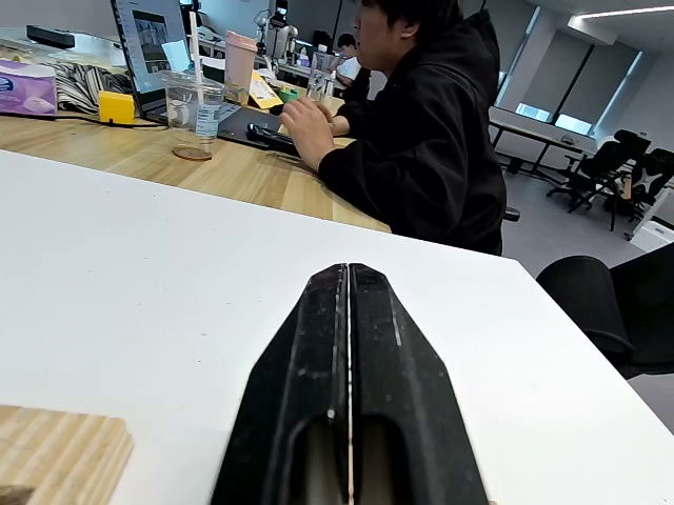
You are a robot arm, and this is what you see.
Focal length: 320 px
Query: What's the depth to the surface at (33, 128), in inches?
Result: Roughly 19.4 in from the viewpoint.
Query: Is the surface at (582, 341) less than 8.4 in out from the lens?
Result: No
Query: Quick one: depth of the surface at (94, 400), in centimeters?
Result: It's about 17.8 cm away.
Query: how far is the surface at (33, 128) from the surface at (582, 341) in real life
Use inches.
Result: Around 33.1 in.
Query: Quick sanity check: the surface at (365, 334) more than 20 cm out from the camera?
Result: No
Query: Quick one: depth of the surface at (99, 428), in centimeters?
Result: It's 14.4 cm away.
